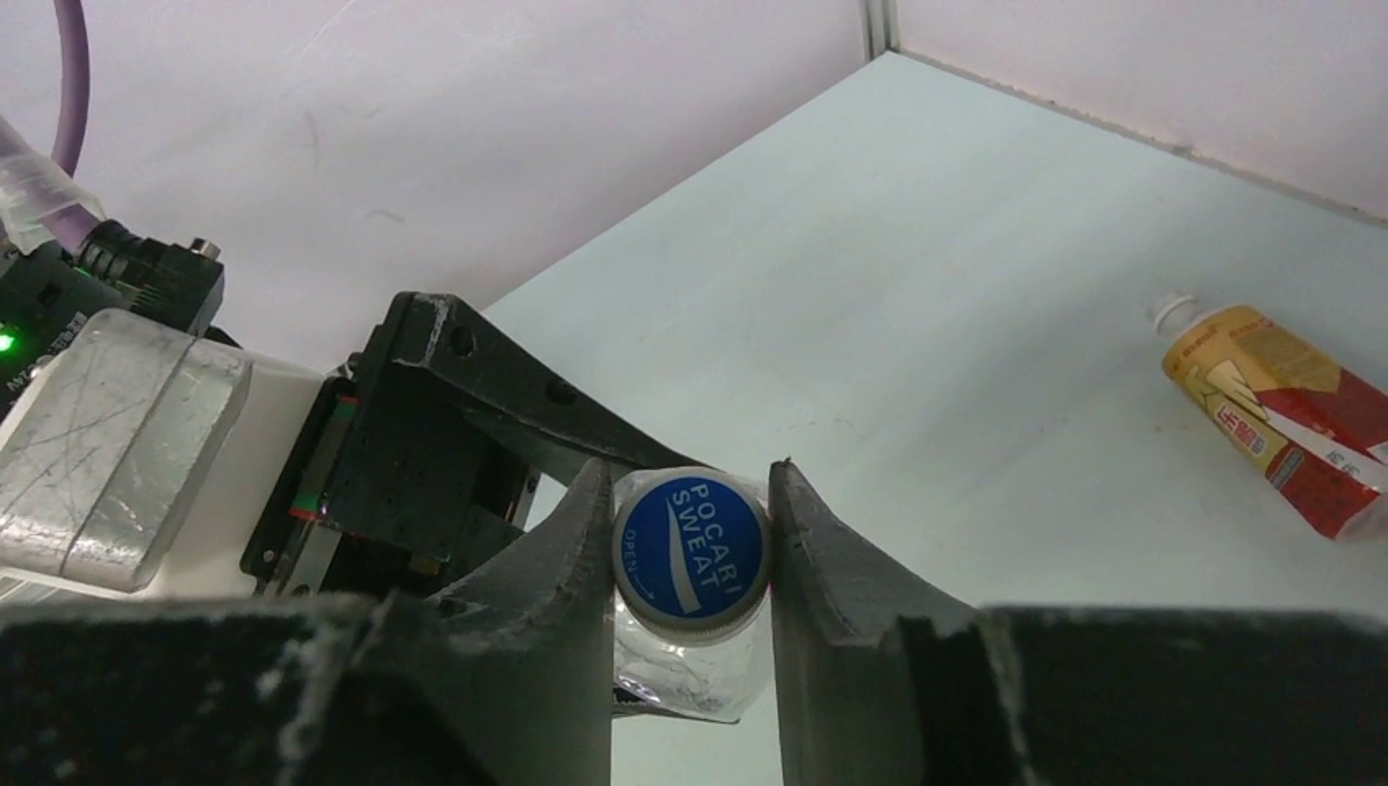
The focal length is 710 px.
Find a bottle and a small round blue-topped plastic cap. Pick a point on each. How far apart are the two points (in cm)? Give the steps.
Bottle: pixel (1298, 413), depth ~ 38.6 cm
Small round blue-topped plastic cap: pixel (691, 544), depth ~ 11.6 cm
Difference in the image plane ~ 33.3 cm
Depth difference = 38.6 - 11.6 = 27.0 cm
Distance = sqrt(difference in the image plane**2 + depth difference**2) = sqrt(33.3**2 + 27.0**2) = 42.9 cm
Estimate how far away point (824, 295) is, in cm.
62.2
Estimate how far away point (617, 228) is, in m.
0.76
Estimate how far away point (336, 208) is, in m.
0.65
